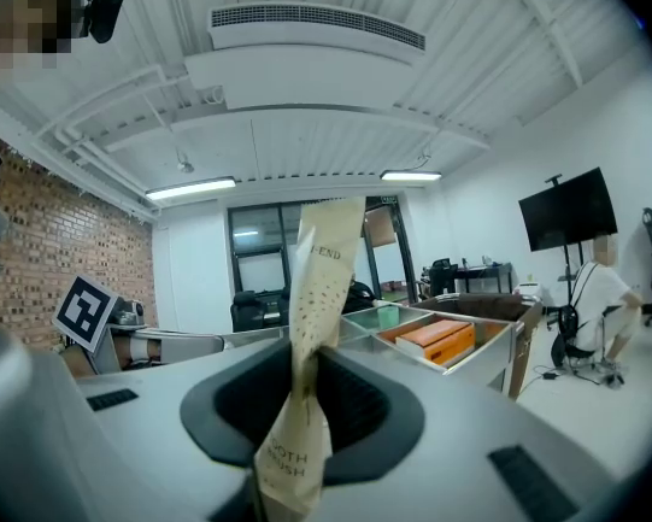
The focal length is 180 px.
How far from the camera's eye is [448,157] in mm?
2725

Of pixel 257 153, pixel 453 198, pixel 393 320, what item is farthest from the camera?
pixel 453 198

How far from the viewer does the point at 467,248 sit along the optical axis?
303.2 cm

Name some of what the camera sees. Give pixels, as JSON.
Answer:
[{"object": "tan paper toothbrush packet", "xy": [322, 265]}]

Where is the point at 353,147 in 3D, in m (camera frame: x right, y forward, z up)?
(0.432, 2.333, 1.619)

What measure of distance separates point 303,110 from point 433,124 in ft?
5.347

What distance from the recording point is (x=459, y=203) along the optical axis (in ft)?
9.911

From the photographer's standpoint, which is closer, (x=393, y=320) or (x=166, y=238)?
(x=393, y=320)

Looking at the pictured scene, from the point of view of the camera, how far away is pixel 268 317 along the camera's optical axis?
2.206 metres

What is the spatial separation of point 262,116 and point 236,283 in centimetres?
256.3

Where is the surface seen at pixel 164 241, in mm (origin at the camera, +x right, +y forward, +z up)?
(-2721, 2344, 302)

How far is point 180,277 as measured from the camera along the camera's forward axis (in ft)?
7.833

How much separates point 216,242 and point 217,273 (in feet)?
1.626

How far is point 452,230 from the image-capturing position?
328.5 cm

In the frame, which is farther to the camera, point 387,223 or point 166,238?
point 387,223

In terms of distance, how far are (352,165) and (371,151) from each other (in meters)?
0.443

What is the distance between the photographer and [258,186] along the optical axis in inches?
107.44

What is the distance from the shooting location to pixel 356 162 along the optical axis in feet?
8.996
